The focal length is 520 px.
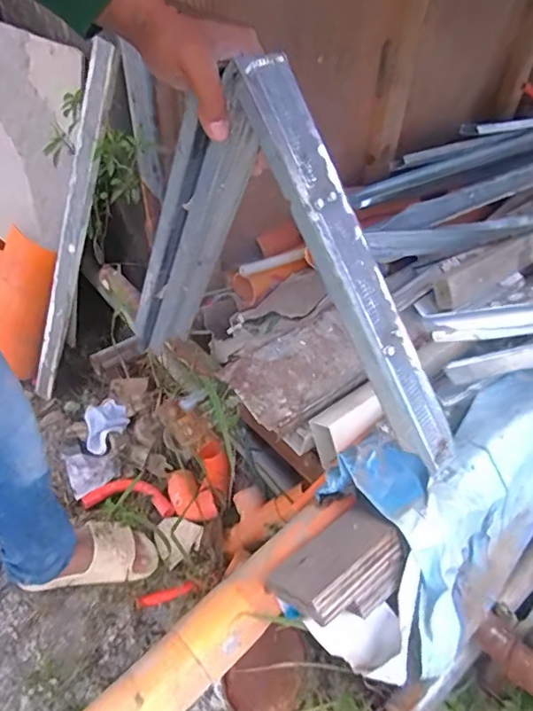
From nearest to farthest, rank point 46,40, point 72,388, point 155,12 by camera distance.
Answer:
point 155,12, point 46,40, point 72,388

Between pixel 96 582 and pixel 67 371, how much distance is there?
23.21 inches

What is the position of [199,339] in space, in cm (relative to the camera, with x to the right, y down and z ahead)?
(-14.6, -3.4, 113.4)

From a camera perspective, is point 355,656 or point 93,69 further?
point 93,69

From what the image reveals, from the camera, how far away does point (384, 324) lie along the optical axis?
44.5 centimetres

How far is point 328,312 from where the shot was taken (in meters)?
0.988

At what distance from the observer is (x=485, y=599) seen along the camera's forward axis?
74.6 centimetres

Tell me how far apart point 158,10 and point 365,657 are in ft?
2.509

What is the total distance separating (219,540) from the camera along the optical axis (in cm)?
107.6

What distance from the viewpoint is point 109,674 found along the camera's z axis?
92.0 centimetres

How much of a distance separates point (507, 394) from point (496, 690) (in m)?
0.494

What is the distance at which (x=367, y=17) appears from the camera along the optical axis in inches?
43.92

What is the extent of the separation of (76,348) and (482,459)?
1.080m

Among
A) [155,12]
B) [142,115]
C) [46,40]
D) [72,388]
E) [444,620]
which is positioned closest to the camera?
[155,12]

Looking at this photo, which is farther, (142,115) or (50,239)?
(50,239)

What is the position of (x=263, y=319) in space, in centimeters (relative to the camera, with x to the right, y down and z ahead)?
(-0.7, -7.9, 114.1)

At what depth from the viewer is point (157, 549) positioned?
107.3 centimetres

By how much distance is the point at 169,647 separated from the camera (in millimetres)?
644

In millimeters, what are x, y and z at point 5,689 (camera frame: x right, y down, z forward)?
(-457, 584, 912)

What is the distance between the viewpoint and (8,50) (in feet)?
4.214

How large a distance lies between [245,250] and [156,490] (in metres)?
0.643

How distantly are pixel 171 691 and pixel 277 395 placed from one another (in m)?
0.431

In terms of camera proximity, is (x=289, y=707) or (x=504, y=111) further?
(x=504, y=111)
